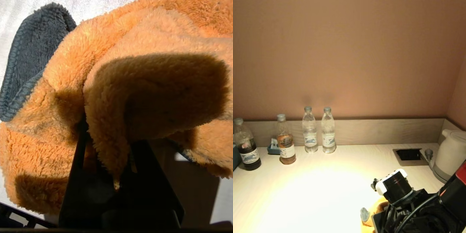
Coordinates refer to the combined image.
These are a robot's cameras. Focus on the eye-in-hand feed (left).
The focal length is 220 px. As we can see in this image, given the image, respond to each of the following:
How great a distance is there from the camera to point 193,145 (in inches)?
4.60

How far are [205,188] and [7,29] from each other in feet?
0.552

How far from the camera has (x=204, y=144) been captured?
113 mm

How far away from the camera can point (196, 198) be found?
15.3 cm

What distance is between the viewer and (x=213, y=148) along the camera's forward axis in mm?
112

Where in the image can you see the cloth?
(151, 88)

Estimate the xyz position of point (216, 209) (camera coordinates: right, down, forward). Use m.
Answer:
(0.067, 0.063, 0.154)

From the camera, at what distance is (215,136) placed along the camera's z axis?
11.1 cm

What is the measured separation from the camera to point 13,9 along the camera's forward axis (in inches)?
5.21

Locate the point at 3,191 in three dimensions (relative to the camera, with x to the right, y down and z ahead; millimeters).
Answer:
(-82, 54, 148)

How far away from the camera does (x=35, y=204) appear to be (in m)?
0.116

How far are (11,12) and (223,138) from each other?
144 mm

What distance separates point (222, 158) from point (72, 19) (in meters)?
0.115

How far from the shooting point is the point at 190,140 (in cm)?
11.6
